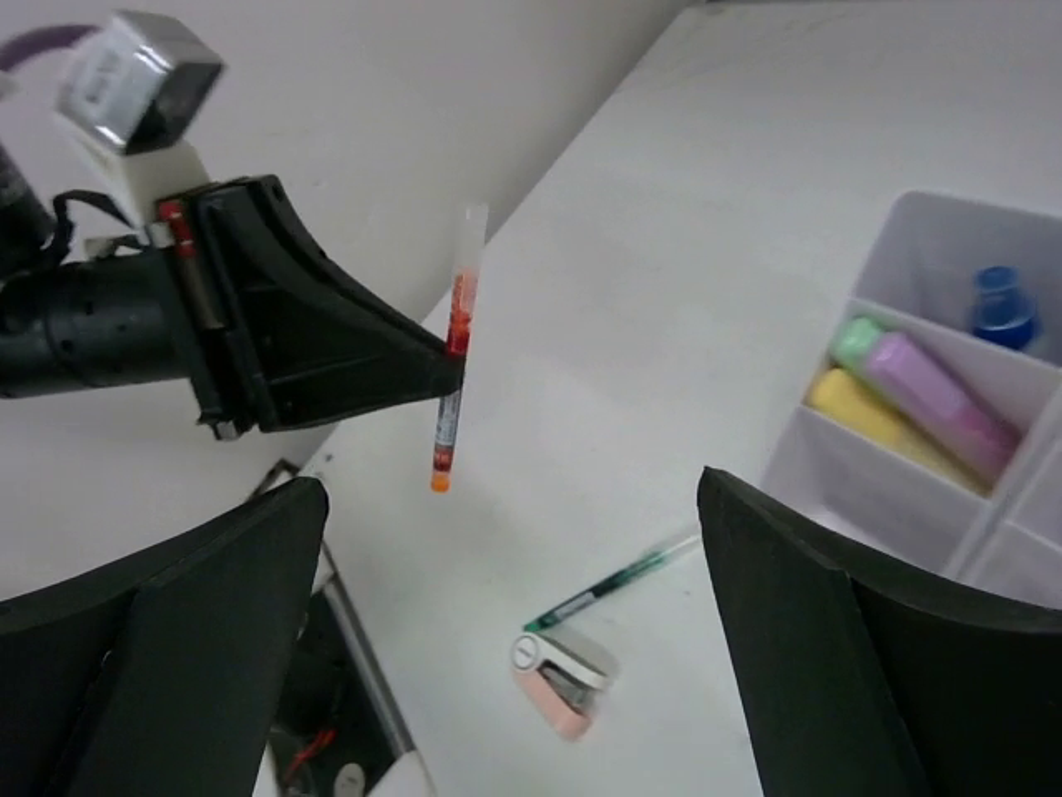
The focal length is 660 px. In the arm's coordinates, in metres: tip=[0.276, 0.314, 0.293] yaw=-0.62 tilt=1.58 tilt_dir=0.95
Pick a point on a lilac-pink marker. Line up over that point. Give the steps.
Lilac-pink marker: pixel (905, 374)
Where the gripper would land: (843, 731)
Offset right in the image ≈ 0.088 m
Offset up in the image ≈ 0.106 m
Image right, in the arm's axes = (cos(yaw), sin(yaw)) = (cos(-0.62), sin(-0.62)) = (0.814, -0.581)
Image up, in the arm's axes = (-sin(yaw), cos(yaw)) = (0.581, 0.814)
Move = offset right * image right + offset up * image up = 0.088 * (0.814, -0.581) + 0.106 * (0.581, 0.814) = (0.133, 0.035) m
Goal = tip + move = (0.276, 0.314) + (0.133, 0.035) = (0.409, 0.349) m
Length of the move = sqrt(0.133^2 + 0.035^2) = 0.138 m
Lined up before the move (within 0.02 m)? 0.138 >= 0.02, so no
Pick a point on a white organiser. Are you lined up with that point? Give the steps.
White organiser: pixel (998, 543)
Where the gripper would land: (843, 731)
Offset right in the image ≈ 0.091 m
Offset up in the image ≈ 0.034 m
Image right, in the arm's axes = (cos(yaw), sin(yaw)) = (cos(-0.62), sin(-0.62)) = (0.814, -0.581)
Image up, in the arm's axes = (-sin(yaw), cos(yaw)) = (0.581, 0.814)
Move = offset right * image right + offset up * image up = 0.091 * (0.814, -0.581) + 0.034 * (0.581, 0.814) = (0.094, -0.025) m
Goal = tip + move = (0.276, 0.314) + (0.094, -0.025) = (0.370, 0.289) m
Length of the move = sqrt(0.094^2 + (-0.025)^2) = 0.097 m
Lined up (within 0.02 m)? 0.097 >= 0.02, so no
